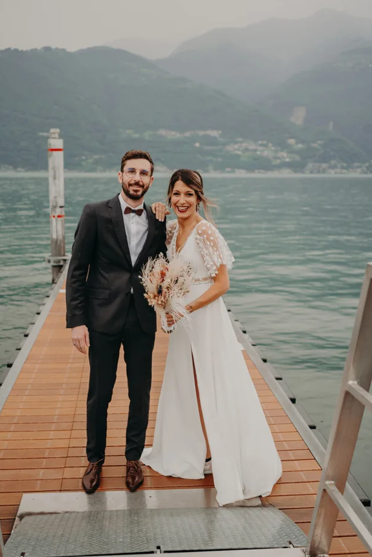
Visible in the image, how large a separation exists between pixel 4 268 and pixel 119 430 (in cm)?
1465

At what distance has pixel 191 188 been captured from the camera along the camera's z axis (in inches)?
121

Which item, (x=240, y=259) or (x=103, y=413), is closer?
(x=103, y=413)

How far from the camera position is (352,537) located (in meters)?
2.81

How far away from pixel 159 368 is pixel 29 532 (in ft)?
9.57

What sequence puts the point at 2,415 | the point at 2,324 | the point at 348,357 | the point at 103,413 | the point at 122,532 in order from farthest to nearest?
the point at 2,324, the point at 2,415, the point at 103,413, the point at 122,532, the point at 348,357

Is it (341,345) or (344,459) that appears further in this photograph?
(341,345)

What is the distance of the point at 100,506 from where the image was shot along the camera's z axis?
3078mm

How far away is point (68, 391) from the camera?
15.9 feet

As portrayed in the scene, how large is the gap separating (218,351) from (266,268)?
16.2 metres

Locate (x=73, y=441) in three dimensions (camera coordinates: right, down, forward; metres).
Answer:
(-0.75, 1.08, 3.91)

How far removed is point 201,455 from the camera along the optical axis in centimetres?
341

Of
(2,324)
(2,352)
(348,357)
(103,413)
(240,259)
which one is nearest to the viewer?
(348,357)

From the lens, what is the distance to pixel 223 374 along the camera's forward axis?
3.25 metres

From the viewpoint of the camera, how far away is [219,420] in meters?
3.22

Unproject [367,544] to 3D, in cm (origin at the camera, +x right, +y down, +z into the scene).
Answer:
(61, 90, 200)

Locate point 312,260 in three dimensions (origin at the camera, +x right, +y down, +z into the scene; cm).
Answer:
(462, -67, 2173)

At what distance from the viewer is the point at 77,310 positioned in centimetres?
311

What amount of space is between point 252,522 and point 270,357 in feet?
21.6

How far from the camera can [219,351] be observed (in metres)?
3.26

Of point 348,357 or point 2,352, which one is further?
point 2,352

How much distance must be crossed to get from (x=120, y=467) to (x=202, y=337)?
3.24 feet

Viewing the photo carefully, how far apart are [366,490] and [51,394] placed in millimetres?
2997
